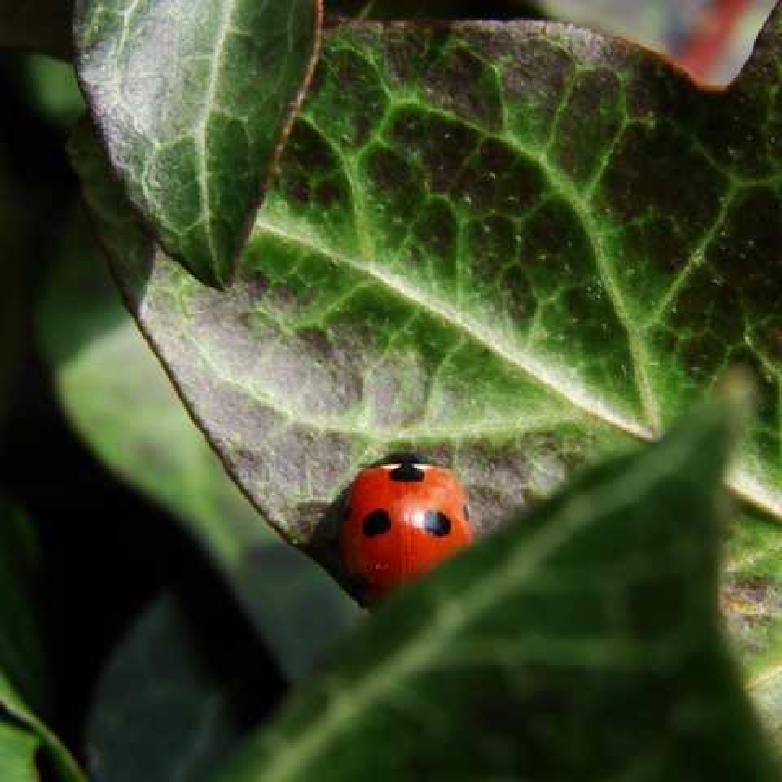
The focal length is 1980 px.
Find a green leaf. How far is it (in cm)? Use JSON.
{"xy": [175, 455], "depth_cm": 9.0}
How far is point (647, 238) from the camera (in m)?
0.071
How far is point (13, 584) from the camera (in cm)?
8.2
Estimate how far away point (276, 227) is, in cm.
7.2
